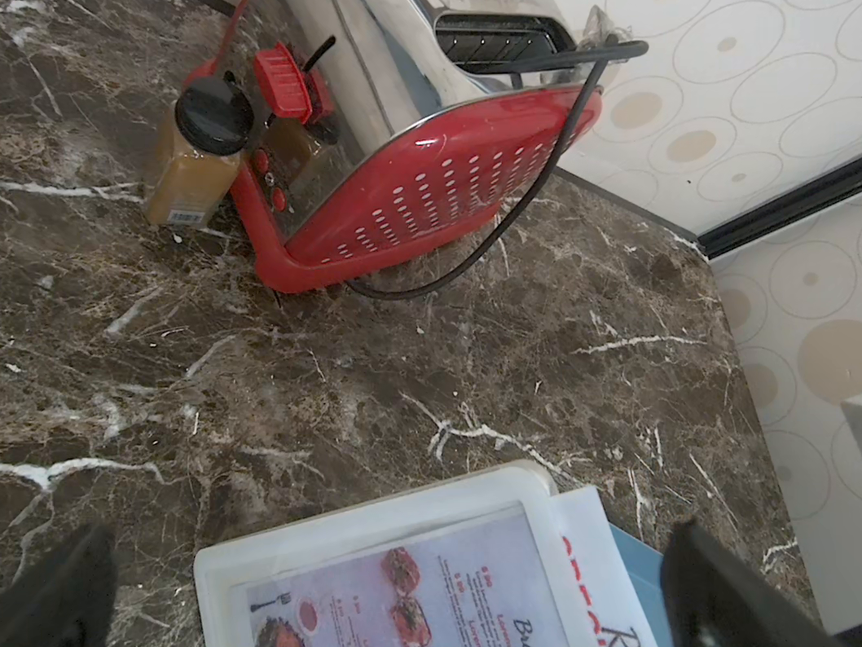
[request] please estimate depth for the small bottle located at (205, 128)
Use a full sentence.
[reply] In camera coordinates, the small bottle located at (205, 128) has a depth of 306 mm.
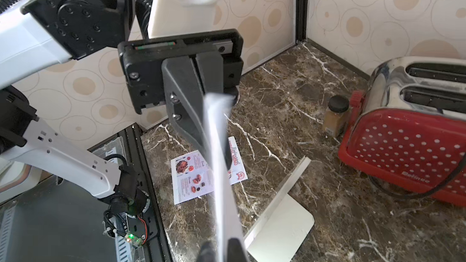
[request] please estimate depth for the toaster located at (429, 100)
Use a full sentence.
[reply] In camera coordinates, the toaster located at (429, 100) has a depth of 356 mm.
